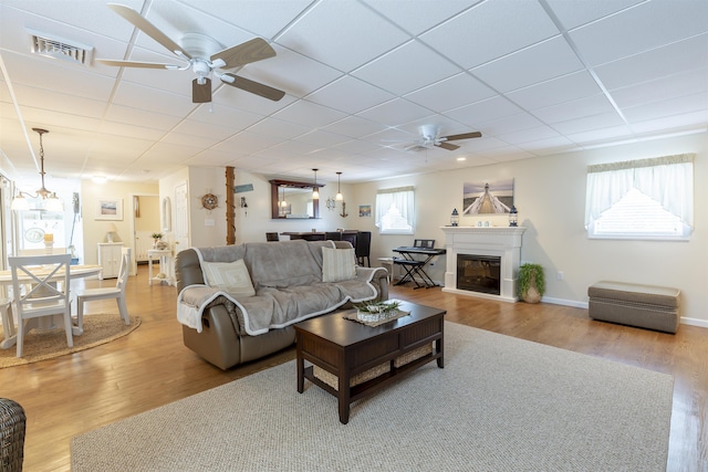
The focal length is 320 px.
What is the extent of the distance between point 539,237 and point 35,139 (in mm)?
7012

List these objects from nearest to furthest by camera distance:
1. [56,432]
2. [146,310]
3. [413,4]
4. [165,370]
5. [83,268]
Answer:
1. [413,4]
2. [56,432]
3. [165,370]
4. [83,268]
5. [146,310]

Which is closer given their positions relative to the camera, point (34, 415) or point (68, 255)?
point (34, 415)

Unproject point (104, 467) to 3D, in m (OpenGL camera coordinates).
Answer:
(-1.23, -1.14, -1.58)

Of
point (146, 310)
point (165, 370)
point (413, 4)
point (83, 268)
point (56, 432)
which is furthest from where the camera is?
point (146, 310)

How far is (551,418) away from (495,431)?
425 mm

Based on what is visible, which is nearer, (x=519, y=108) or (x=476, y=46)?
(x=476, y=46)

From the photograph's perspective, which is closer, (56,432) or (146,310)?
(56,432)

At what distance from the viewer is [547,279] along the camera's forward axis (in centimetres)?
503

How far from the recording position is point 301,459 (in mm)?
1641

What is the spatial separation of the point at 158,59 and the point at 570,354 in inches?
160

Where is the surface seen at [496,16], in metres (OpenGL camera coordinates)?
(0.74, 1.14, -1.66)

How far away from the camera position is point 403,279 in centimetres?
650

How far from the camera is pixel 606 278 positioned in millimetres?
4473

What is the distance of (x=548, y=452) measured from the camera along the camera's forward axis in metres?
1.68

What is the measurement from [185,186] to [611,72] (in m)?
6.11

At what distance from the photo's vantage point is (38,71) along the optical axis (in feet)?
7.16

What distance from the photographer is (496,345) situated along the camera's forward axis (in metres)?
3.15

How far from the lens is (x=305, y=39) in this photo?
1.85m

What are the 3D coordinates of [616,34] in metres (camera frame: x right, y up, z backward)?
(1.50, 1.15, -1.82)

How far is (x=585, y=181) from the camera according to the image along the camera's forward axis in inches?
181

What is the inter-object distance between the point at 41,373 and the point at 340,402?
255cm

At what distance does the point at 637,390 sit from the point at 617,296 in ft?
6.38
